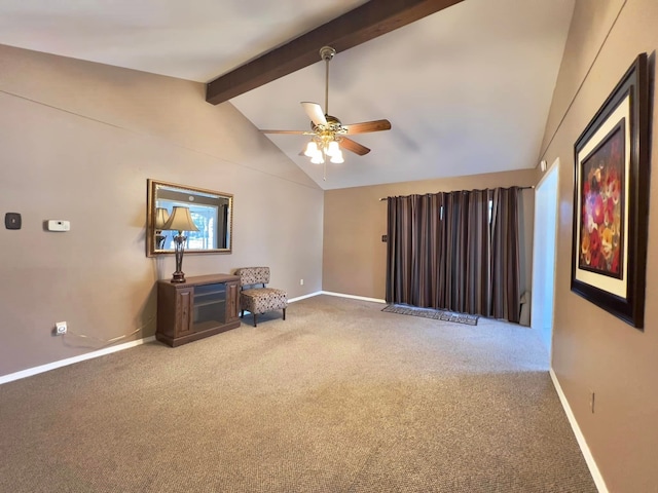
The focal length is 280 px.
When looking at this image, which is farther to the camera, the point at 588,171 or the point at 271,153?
the point at 271,153

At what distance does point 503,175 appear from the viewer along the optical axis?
4.54 meters

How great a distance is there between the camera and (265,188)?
16.1ft

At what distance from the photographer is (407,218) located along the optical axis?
5266 millimetres

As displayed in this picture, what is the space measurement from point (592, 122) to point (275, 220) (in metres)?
4.32

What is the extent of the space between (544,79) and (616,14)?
1659mm

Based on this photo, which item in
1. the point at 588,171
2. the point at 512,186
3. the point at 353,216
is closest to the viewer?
the point at 588,171

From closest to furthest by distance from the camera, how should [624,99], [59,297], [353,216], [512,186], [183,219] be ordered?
[624,99]
[59,297]
[183,219]
[512,186]
[353,216]

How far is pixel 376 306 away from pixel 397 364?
8.05 feet

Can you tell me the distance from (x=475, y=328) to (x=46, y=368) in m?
4.99

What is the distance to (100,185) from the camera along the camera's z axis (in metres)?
2.91

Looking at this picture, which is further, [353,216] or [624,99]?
[353,216]

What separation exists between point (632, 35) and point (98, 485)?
11.1 ft

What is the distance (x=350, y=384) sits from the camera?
8.11 feet

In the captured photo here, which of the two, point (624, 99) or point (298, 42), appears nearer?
point (624, 99)

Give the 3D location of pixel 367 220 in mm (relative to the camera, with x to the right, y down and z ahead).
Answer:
(803, -546, 5859)

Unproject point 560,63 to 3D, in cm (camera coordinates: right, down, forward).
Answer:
(219, -173, 265)

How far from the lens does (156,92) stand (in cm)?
325

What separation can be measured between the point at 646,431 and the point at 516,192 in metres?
3.97

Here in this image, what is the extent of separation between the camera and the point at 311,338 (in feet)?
11.8

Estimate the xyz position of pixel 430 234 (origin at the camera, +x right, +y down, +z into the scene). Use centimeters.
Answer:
(183, -21, 508)

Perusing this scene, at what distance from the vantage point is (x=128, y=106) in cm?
304

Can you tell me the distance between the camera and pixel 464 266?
4750mm
